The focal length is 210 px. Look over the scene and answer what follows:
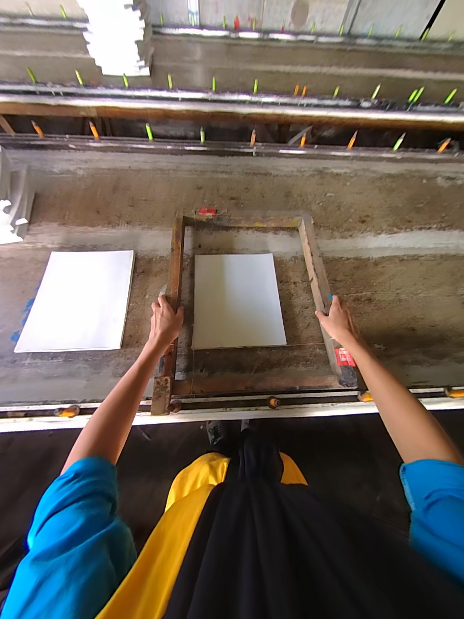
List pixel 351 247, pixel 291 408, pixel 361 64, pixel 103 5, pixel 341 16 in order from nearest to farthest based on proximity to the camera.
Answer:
pixel 291 408, pixel 351 247, pixel 103 5, pixel 361 64, pixel 341 16

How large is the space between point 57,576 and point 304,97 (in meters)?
1.508

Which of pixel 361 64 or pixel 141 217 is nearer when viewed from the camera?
pixel 141 217

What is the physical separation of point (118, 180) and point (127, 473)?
131.4 centimetres

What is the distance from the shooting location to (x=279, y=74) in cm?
114.3

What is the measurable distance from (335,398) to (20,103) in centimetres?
169.4

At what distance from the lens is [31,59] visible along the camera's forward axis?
3.482ft

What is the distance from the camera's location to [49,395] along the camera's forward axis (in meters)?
0.445

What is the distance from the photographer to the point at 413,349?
1.689 feet

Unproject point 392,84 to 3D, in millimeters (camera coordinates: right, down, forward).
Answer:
(905, -1274, 1190)

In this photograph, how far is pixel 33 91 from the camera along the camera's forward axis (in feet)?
3.010

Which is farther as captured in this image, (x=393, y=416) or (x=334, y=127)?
(x=334, y=127)

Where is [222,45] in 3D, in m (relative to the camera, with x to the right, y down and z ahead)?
(-0.055, -1.610, 1.284)

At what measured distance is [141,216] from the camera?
657 millimetres

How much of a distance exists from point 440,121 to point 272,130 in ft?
2.693

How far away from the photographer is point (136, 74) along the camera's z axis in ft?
3.334

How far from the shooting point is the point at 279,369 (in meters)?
0.485

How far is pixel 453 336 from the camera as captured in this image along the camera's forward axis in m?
0.533

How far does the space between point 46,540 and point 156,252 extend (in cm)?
55.8

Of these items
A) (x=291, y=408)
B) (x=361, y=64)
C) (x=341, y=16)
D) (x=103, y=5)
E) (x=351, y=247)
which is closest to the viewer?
(x=291, y=408)

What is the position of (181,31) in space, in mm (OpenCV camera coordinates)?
(-320, -1758, 1332)

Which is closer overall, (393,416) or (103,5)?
(393,416)

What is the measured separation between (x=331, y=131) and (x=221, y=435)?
1670 mm
